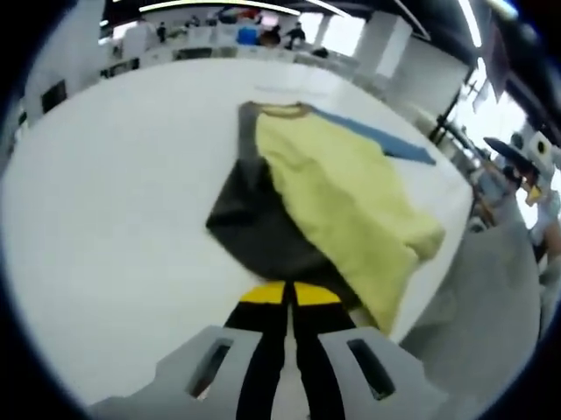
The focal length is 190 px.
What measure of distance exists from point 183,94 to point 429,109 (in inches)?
192.07

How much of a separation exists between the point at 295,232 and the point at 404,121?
872 millimetres

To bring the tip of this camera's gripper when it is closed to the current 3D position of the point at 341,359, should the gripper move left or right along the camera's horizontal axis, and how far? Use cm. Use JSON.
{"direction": "right", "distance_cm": 2.0}

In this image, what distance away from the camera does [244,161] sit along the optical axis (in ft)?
0.714

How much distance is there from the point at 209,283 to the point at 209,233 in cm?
4.8

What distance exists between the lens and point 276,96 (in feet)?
1.353

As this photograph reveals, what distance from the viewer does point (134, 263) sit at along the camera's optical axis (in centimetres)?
11.7

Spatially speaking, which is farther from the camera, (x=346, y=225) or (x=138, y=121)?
(x=138, y=121)

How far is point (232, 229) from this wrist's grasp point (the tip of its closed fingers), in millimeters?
71

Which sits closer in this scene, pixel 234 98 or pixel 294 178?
pixel 294 178

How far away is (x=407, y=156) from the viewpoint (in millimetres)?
398

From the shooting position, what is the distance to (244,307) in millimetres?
76

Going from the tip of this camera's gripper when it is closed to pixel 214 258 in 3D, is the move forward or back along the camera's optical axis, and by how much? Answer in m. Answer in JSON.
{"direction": "forward", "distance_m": 0.022}

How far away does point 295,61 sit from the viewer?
2.012 m

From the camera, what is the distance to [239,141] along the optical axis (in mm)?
250

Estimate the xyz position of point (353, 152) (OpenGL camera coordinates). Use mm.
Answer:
(118, 94, -310)

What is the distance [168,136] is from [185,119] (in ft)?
0.192

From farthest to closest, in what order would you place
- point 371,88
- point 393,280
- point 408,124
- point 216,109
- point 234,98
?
point 371,88 → point 408,124 → point 234,98 → point 216,109 → point 393,280

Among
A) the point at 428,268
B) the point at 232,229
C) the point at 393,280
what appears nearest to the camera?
the point at 393,280

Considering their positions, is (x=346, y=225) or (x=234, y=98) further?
(x=234, y=98)

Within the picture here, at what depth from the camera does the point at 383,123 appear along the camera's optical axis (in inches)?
20.60

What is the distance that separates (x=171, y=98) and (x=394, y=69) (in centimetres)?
484.8

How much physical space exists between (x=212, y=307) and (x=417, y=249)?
216 mm

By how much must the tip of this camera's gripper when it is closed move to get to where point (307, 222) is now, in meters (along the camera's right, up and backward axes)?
(0.022, 0.033, -0.060)

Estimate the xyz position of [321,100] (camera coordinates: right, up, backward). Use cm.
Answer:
(9.8, 31.0, -48.2)

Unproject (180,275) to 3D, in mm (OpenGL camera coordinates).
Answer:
(-89, -58, -128)

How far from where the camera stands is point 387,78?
9.690 feet
